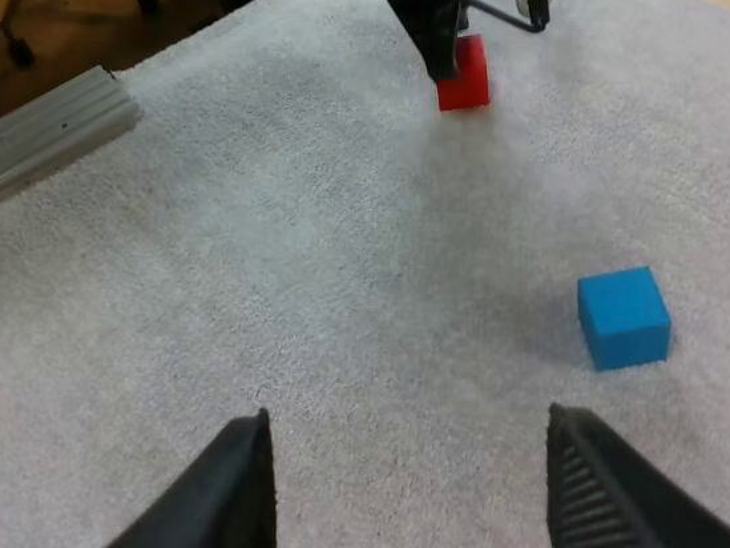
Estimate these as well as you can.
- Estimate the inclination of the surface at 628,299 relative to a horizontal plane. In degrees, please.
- 1 degree
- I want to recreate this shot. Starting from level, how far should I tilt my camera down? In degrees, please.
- 50 degrees
